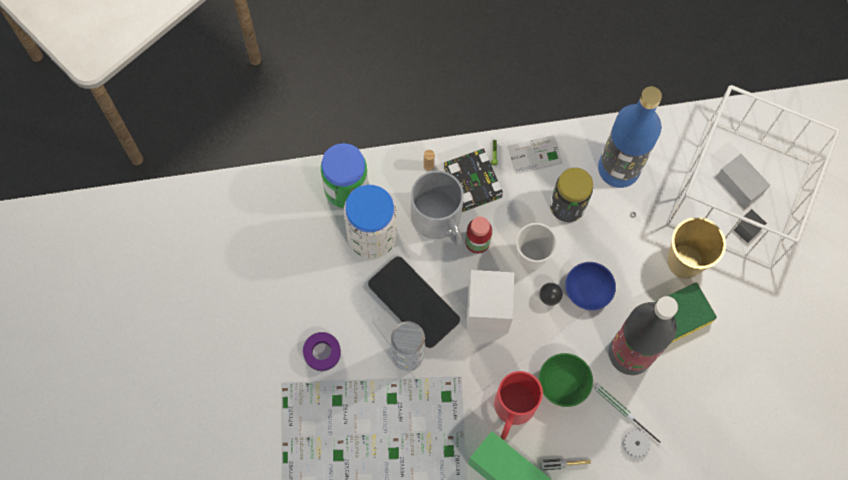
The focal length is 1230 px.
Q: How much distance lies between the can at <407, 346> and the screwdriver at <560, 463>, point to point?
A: 0.32 metres or so.
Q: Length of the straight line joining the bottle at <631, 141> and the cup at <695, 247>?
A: It comes to 0.26 metres.
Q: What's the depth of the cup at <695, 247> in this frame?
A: Roughly 2.11 metres.
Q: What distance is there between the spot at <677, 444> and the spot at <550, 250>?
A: 0.38 metres or so.
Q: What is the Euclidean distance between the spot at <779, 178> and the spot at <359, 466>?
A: Roughly 0.88 metres.
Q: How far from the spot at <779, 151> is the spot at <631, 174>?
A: That's roughly 0.29 metres.
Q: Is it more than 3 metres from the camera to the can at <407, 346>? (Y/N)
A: N.
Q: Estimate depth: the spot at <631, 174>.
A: The spot at <631, 174> sits about 2.09 metres away.
